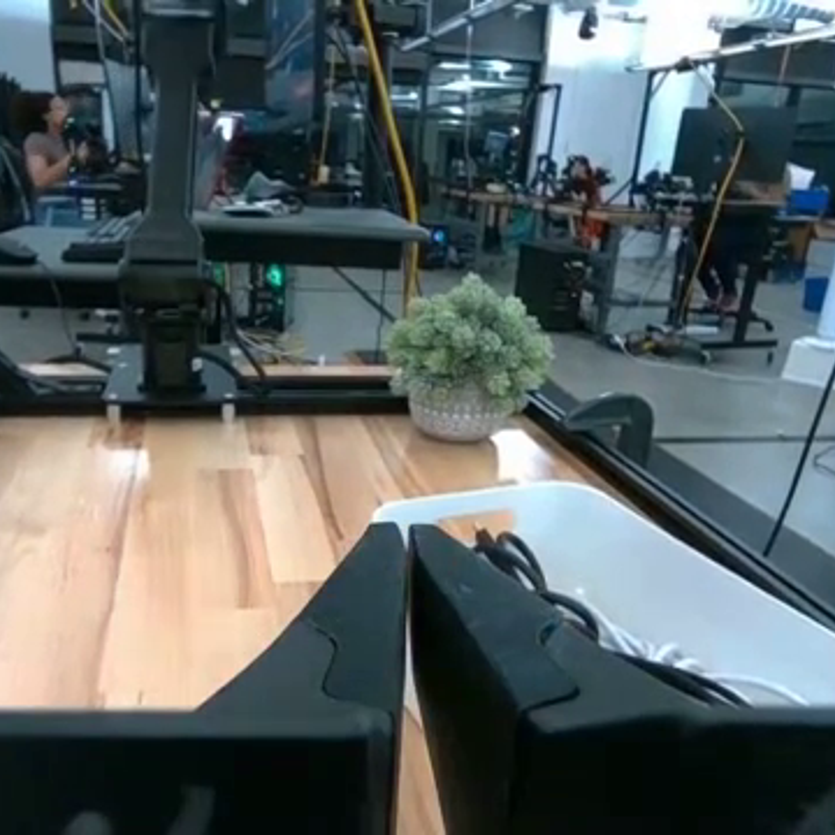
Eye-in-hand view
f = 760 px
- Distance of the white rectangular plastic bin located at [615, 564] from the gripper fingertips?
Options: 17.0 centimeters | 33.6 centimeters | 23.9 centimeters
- 33.6 centimeters
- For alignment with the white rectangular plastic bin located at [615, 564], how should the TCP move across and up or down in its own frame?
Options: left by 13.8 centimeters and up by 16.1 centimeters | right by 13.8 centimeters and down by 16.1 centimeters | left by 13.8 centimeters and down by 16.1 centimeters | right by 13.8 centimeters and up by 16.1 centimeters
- right by 13.8 centimeters and down by 16.1 centimeters
